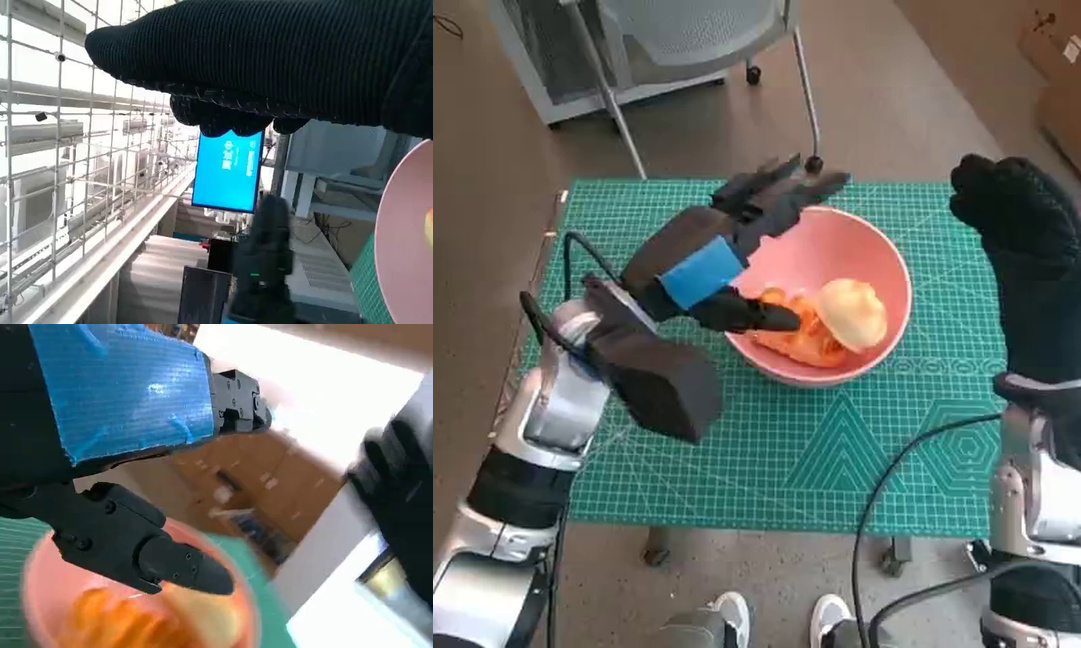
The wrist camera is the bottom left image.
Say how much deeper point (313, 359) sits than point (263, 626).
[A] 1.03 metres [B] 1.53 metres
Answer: B
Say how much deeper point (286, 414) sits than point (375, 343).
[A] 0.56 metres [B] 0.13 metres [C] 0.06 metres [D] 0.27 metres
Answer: A
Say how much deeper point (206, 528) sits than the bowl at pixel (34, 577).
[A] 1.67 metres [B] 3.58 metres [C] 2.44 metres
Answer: A
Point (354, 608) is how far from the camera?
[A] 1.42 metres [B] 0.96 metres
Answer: B
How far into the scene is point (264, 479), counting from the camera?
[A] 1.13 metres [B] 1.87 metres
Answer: B
